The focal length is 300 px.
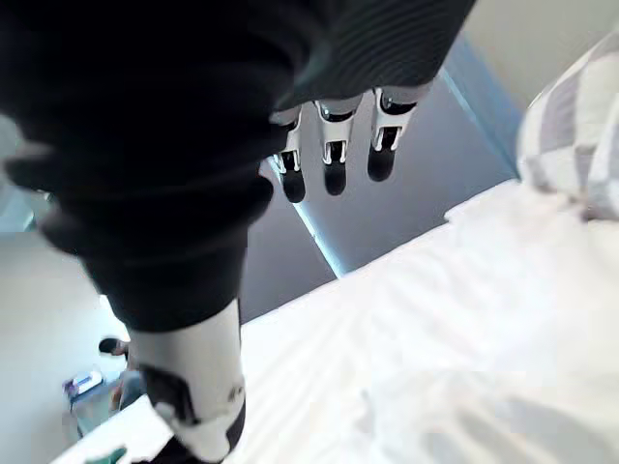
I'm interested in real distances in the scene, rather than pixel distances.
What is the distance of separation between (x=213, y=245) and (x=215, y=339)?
1.39 inches

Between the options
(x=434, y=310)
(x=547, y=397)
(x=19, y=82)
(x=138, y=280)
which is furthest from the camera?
(x=434, y=310)

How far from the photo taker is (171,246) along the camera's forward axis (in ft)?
0.219

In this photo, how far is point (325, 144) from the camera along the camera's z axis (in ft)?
0.581

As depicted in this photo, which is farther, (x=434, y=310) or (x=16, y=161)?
(x=434, y=310)

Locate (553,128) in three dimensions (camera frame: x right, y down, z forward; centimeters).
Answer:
(38.8, -17.8, 45.6)

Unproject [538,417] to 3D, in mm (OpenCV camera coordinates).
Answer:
(145, 102, 181)

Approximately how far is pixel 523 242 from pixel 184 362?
47.5 centimetres

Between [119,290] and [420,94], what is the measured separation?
10.2 centimetres

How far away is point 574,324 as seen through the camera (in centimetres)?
24.4

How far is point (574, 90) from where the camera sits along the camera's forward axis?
0.410 m

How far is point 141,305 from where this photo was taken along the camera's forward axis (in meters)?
0.079

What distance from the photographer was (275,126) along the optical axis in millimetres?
68

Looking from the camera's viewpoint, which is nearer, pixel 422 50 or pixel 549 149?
pixel 422 50

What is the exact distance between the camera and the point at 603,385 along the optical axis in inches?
7.09

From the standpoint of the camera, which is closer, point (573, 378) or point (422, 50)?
point (422, 50)

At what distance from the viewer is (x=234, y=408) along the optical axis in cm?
12.4

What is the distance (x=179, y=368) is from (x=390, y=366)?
0.305 m

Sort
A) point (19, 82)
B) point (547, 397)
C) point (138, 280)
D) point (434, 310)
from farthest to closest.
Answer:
1. point (434, 310)
2. point (547, 397)
3. point (138, 280)
4. point (19, 82)

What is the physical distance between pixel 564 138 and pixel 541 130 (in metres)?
0.062

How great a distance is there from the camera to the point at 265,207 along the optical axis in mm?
76

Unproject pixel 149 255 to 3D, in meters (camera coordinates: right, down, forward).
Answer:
(-0.032, 0.002, 0.067)
